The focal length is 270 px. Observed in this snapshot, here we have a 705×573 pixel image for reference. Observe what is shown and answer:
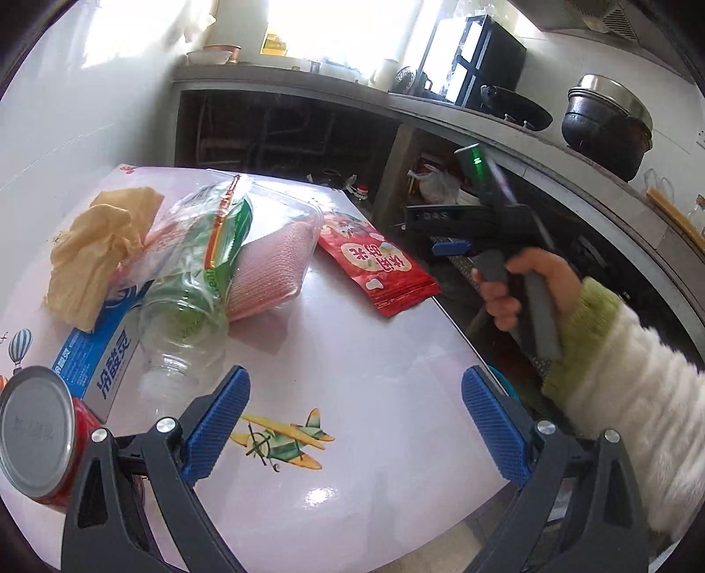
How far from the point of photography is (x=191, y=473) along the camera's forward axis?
5.7 cm

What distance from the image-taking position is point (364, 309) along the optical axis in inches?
11.46

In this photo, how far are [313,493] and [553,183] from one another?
658mm

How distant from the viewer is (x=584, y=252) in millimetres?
633

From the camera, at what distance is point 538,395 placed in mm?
670

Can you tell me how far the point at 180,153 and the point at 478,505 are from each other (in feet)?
4.860

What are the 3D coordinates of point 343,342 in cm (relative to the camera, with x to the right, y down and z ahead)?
(-0.8, 4.3, 25.0)

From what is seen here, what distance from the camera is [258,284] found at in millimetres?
206

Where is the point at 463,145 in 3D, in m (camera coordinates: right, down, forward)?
(0.334, -0.452, 0.675)

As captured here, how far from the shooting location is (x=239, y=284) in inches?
8.28

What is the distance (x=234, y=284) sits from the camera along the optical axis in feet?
0.696

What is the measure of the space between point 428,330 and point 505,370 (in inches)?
26.45

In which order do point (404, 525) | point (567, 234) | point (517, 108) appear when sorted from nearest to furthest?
point (404, 525), point (517, 108), point (567, 234)

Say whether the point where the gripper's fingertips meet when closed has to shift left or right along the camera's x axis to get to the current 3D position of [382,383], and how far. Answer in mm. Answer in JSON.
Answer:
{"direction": "right", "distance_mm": 26}

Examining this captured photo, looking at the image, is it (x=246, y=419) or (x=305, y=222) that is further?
(x=305, y=222)

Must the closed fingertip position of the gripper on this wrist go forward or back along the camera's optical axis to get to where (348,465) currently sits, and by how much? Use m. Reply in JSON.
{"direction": "forward", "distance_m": 0.030}

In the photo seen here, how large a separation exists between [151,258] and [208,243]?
0.181ft

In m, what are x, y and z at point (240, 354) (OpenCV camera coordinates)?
(-0.093, 0.049, 0.207)

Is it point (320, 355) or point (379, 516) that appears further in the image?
point (320, 355)

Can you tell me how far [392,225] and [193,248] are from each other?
3.580 ft

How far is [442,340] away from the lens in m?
0.285

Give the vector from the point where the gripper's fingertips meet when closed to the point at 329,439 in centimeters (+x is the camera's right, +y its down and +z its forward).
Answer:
(-1.6, 6.8, 4.3)

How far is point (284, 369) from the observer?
0.690ft

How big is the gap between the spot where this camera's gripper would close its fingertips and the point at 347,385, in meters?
0.092

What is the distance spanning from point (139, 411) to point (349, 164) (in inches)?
60.81

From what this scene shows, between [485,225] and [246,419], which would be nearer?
[246,419]

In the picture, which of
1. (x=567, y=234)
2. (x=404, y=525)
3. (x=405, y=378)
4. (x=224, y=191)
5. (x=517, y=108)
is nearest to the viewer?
(x=404, y=525)
